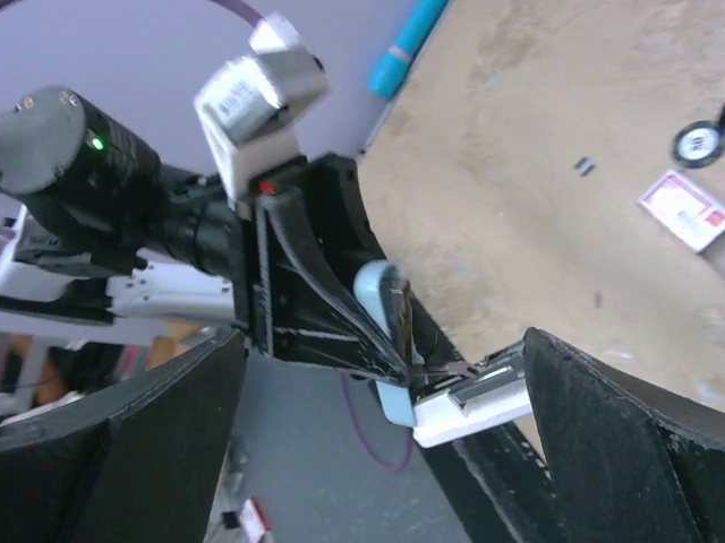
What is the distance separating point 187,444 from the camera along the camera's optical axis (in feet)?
0.34

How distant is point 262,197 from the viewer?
0.758 feet

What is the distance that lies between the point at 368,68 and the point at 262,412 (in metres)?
0.57

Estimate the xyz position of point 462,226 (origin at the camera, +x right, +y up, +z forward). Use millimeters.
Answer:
(117, 52, 571)

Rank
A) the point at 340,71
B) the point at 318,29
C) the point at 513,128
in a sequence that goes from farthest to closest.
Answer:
the point at 340,71
the point at 318,29
the point at 513,128

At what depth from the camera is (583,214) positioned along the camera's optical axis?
0.45 meters

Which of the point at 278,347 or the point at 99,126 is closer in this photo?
the point at 99,126

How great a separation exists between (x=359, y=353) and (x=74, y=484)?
201 millimetres

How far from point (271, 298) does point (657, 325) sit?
313mm

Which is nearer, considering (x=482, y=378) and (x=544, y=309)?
(x=482, y=378)

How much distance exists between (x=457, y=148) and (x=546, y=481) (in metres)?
0.39

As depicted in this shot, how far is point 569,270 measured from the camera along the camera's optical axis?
453 millimetres

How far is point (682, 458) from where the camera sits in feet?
0.22

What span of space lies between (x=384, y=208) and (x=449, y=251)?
5.89 inches

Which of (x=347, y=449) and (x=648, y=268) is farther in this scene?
(x=347, y=449)

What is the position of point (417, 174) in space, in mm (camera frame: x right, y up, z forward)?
(73, 128, 651)

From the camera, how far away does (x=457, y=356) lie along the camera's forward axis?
0.54 m

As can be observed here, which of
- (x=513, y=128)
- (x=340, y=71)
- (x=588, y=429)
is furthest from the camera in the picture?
(x=340, y=71)

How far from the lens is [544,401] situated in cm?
12.7

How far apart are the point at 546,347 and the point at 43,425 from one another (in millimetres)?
110

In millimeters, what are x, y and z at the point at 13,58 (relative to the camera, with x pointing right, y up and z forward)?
(-393, 240, 570)

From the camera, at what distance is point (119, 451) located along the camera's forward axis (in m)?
0.08

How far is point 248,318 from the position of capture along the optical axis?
27.4 cm
